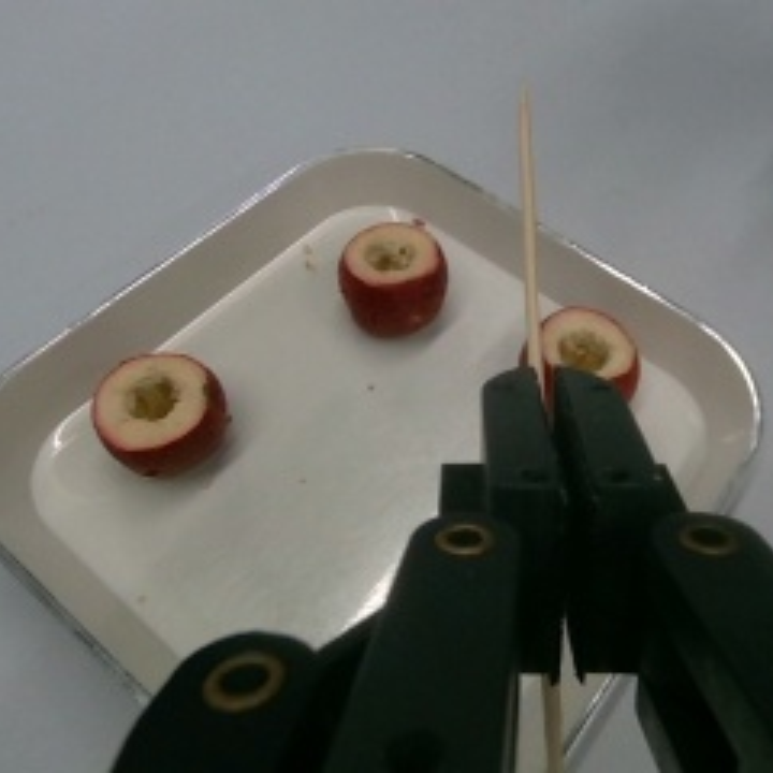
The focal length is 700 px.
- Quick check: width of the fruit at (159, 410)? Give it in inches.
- I'd put it at 1.1 in.
